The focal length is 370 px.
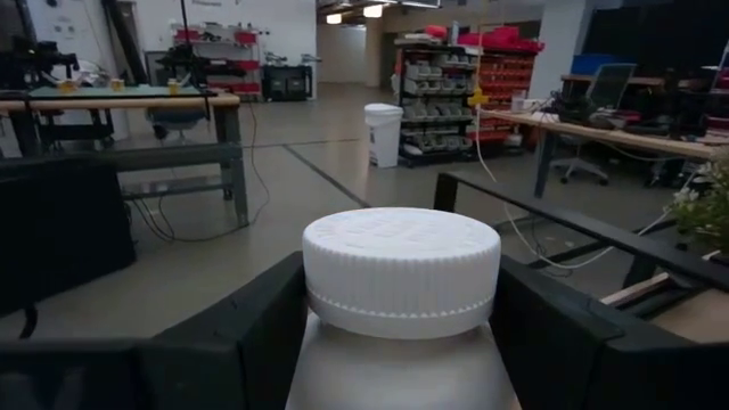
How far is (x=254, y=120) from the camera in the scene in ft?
15.691

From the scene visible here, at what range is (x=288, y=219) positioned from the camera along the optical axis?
2523mm

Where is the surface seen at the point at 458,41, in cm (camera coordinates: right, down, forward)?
(95.3, -173.6, 381.8)

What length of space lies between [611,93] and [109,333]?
3330 millimetres

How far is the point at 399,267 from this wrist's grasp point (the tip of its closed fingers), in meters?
0.033

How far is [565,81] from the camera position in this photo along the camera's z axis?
3790mm

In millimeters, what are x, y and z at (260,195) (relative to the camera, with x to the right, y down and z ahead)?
(-836, -103, 2894)

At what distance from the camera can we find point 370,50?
5.676 metres

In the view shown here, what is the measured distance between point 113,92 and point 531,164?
3695 mm

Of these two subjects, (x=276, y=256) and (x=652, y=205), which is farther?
(x=652, y=205)

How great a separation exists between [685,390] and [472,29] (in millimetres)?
4561

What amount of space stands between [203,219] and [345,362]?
263.0 cm

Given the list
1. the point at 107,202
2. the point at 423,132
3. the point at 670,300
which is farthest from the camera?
the point at 423,132

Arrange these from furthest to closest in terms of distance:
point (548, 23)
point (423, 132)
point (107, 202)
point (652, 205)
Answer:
point (548, 23), point (423, 132), point (652, 205), point (107, 202)

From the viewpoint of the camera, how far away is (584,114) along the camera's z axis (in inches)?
83.99

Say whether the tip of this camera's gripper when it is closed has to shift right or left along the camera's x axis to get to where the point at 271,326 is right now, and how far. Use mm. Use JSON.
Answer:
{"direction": "left", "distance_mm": 29}

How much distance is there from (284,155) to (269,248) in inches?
80.48

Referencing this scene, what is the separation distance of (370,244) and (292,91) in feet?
19.761

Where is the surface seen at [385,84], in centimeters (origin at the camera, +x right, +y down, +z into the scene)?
(29.3, -193.6, 577.2)

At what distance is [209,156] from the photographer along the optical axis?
89.55 inches

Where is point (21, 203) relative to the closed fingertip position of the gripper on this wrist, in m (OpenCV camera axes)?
(-1.470, -0.041, 1.432)

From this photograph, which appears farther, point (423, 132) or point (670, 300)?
point (423, 132)

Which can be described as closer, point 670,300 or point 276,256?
point 670,300

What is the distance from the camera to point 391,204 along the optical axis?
287.5cm

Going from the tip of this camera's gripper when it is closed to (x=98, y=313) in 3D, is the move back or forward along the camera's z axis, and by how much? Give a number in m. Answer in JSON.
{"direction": "forward", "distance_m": 1.477}

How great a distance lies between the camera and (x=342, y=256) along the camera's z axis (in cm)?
8.0

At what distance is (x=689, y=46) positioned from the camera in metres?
3.478
